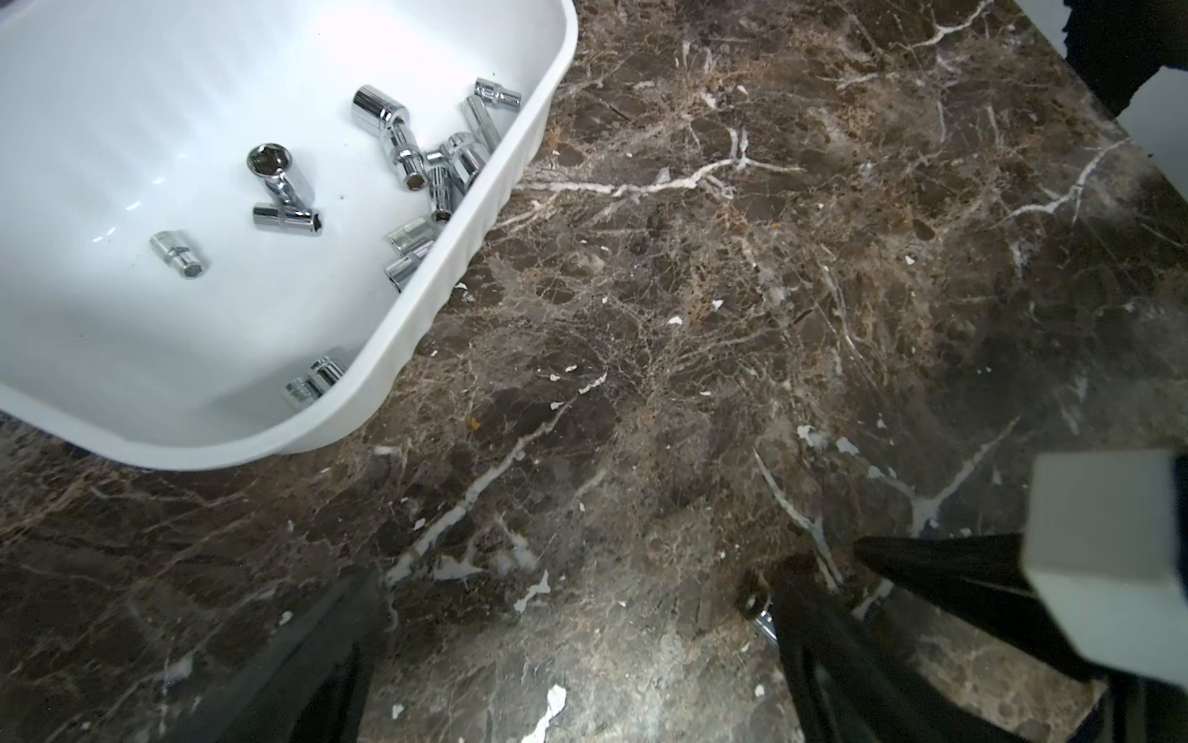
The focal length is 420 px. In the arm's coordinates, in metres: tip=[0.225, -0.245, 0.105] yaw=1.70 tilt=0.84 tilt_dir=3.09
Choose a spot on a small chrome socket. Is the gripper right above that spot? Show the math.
Small chrome socket: pixel (171, 246)
Going straight down, the gripper lands at: (541, 562)
Offset right in the image ~ -0.166 m
Offset up in the image ~ 0.120 m
Image right, in the arm's axes = (cos(yaw), sin(yaw)) = (cos(1.70), sin(1.70)) = (-0.129, 0.992)
Image up, in the arm's axes = (-sin(yaw), cos(yaw)) = (-0.992, -0.129)
Move = offset right * image right + offset up * image up = -0.166 * (-0.129, 0.992) + 0.120 * (-0.992, -0.129) = (-0.098, -0.180) m
Goal = tip + move = (0.225, -0.245) + (-0.098, -0.180) = (0.127, -0.425) m
Distance to move = sqrt((-0.098)**2 + (-0.180)**2) = 0.205 m
Lined up (within 0.02 m)? 0.205 >= 0.02, so no
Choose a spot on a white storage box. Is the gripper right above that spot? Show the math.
White storage box: pixel (150, 364)
Going straight down, the gripper lands at: (541, 562)
Offset right in the image ~ -0.162 m
Offset up in the image ~ 0.071 m
Image right, in the arm's axes = (cos(yaw), sin(yaw)) = (cos(1.70), sin(1.70)) = (-0.129, 0.992)
Image up, in the arm's axes = (-sin(yaw), cos(yaw)) = (-0.992, -0.129)
Move = offset right * image right + offset up * image up = -0.162 * (-0.129, 0.992) + 0.071 * (-0.992, -0.129) = (-0.050, -0.170) m
Goal = tip + move = (0.225, -0.245) + (-0.050, -0.170) = (0.175, -0.415) m
Distance to move = sqrt((-0.050)**2 + (-0.170)**2) = 0.177 m
Lined up (within 0.02 m)? 0.177 >= 0.02, so no
